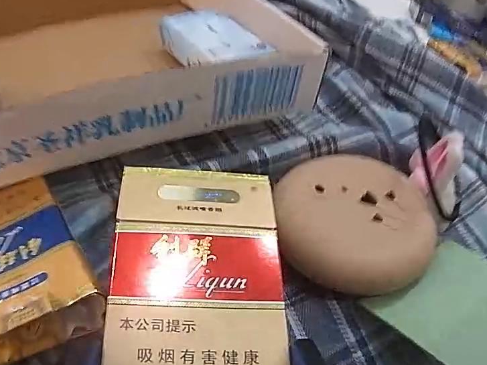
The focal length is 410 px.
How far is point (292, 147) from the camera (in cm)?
20.1
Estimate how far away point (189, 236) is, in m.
0.140
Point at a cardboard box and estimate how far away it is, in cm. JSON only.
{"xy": [195, 317], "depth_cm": 12.2}
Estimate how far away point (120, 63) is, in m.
0.244
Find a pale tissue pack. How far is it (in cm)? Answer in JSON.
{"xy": [195, 36], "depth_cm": 21.9}
